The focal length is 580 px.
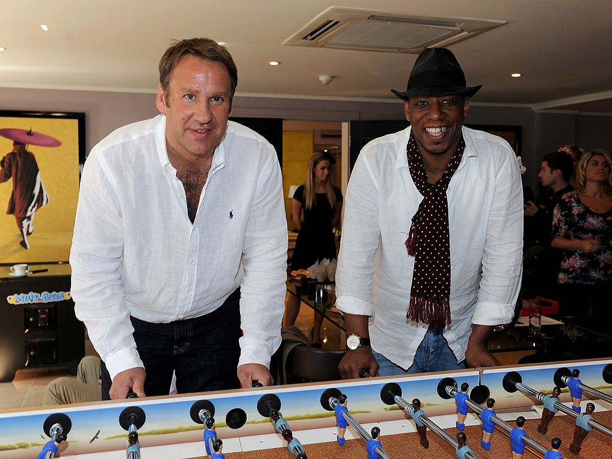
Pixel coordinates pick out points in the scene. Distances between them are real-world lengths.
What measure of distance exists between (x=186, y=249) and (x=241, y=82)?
466 cm

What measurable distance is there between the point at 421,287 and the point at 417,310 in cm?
8

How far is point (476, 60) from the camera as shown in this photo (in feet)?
15.8

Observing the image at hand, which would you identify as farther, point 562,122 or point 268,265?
point 562,122

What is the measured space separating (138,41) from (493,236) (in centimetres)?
323

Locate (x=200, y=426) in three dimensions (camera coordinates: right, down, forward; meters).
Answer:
(-0.23, 0.43, 1.26)

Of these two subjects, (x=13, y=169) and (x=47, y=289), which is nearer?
(x=47, y=289)

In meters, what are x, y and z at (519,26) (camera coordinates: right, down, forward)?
(1.37, -1.31, 3.74)

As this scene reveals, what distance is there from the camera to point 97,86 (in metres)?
6.37

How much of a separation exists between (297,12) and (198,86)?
2.12 metres

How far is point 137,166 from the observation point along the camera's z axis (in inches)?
65.5

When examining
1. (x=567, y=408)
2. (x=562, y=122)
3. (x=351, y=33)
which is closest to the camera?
(x=567, y=408)

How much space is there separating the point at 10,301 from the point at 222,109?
3.74 m

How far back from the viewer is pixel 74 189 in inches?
254

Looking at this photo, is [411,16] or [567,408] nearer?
[567,408]

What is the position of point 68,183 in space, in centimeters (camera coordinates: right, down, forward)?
(-261, -50, 643)

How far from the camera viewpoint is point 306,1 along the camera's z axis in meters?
3.22

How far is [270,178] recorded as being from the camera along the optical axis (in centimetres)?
183

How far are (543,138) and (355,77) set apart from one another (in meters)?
3.54

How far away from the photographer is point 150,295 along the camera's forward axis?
1763 millimetres

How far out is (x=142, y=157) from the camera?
168 cm

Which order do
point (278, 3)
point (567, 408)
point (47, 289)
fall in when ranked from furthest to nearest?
point (47, 289), point (278, 3), point (567, 408)

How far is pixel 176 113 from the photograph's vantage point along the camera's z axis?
1.59 metres
